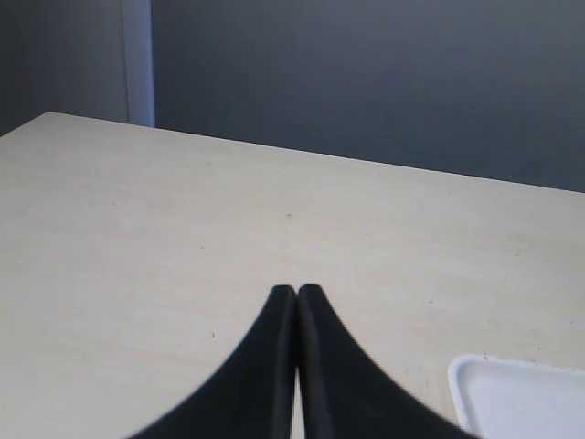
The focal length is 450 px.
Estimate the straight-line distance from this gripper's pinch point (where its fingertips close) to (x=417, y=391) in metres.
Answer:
0.27

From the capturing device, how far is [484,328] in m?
0.41

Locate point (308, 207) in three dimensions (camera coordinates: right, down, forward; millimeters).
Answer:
(22, 10, 557)

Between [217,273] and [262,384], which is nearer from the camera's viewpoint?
[262,384]

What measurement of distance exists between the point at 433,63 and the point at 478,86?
3.92 inches

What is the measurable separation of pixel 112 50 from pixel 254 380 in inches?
37.50

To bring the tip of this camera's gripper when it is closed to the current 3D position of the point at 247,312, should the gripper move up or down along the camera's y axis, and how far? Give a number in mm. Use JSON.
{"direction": "down", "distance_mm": 66}

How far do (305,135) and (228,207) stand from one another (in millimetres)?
476

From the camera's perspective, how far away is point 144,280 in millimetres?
409

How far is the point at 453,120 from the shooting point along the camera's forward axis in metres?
0.91

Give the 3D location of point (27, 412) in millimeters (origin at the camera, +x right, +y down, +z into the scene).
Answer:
(-167, 135, 288)

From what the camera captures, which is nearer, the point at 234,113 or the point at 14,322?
the point at 14,322

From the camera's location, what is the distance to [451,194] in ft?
2.08

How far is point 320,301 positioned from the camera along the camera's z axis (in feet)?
0.34

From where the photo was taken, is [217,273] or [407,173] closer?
[217,273]

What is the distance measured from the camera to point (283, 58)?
2.957 feet

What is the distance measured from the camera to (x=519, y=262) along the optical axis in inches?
19.99

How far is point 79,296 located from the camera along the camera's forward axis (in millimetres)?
381

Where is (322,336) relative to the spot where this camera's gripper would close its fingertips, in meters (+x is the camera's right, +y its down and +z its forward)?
(0.004, -0.005, -0.031)

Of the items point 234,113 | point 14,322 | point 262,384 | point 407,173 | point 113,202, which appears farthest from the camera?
point 234,113

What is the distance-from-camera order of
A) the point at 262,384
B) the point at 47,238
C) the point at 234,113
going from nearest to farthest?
the point at 262,384 < the point at 47,238 < the point at 234,113

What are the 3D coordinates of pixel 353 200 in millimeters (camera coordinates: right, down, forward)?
(81, 2, 584)

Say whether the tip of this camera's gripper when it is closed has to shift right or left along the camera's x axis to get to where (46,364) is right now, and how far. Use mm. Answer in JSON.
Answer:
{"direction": "left", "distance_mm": 174}

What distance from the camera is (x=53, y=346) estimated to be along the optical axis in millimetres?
334

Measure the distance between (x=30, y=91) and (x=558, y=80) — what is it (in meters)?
1.06

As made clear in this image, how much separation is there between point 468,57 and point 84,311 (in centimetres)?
78.3
